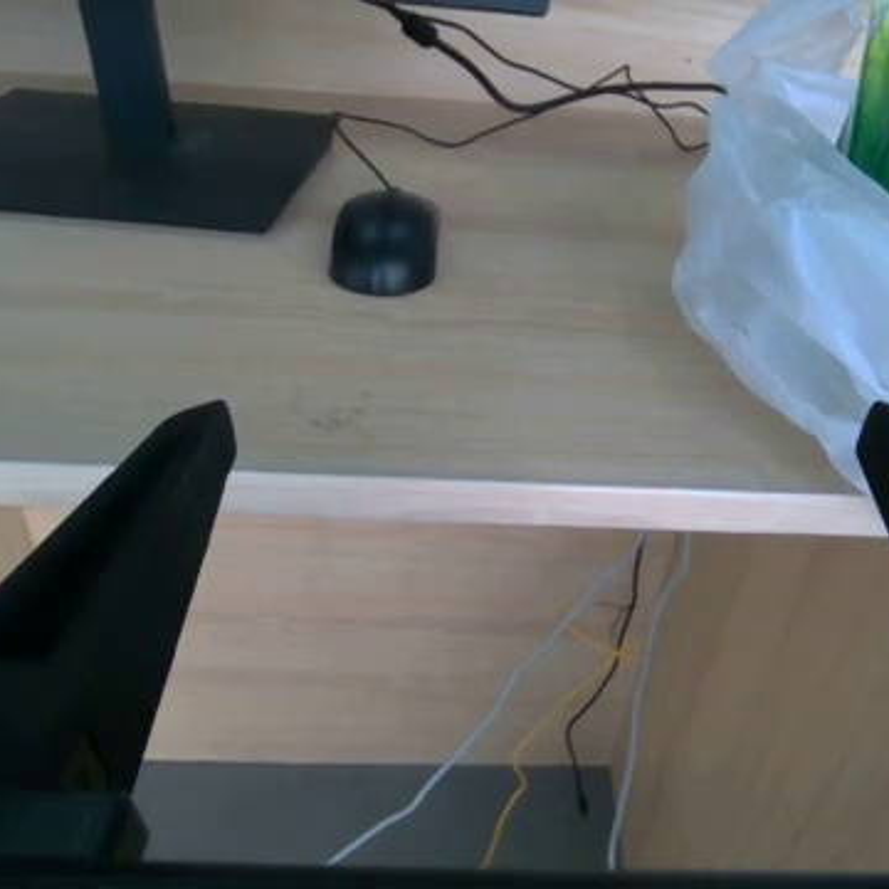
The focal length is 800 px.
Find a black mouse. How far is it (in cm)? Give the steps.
Pixel: (386, 223)
Edge pixels: (332, 242), (435, 242)
Span in the image = 435 - 332 = 103 px
Real span ≈ 4.9 cm
Depth = focal length * real span / span in the image = 800 * 4.9 / 103 = 38.1 cm
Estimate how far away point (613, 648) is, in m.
0.980
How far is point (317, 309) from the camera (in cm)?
36.1
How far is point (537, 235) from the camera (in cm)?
44.9
